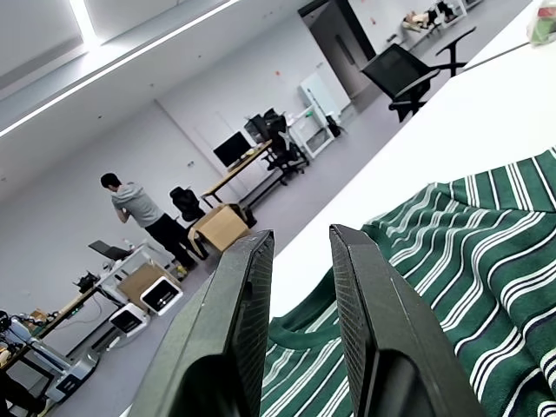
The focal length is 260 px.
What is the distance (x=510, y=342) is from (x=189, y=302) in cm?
19.8

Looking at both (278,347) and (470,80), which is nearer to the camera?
(278,347)

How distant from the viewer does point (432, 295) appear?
22.7 cm

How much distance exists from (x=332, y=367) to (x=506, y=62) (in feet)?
2.389

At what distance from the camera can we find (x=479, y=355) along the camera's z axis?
167mm

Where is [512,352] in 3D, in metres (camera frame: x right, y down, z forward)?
(0.135, 0.078, 0.158)

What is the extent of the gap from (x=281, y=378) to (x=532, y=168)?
1.085 feet

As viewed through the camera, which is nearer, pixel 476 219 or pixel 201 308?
pixel 201 308

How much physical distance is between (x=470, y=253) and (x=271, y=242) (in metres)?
0.200

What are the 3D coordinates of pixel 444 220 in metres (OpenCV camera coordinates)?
(0.167, -0.003, 0.286)

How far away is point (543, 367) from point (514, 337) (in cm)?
2.9

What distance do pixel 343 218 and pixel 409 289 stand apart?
421 mm

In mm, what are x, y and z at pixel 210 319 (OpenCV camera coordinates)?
(-17, 21, 58)

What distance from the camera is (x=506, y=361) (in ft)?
0.509

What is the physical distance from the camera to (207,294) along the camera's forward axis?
0.209ft

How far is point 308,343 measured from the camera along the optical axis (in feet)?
0.923

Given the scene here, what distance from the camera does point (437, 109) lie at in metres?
0.618

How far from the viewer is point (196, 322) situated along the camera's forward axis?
2.27 inches

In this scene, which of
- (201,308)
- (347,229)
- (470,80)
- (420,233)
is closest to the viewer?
(201,308)

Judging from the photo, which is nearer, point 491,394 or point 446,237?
point 491,394

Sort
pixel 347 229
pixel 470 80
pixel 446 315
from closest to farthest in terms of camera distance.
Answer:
1. pixel 347 229
2. pixel 446 315
3. pixel 470 80

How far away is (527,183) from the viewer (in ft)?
0.830

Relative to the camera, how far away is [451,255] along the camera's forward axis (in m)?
0.242
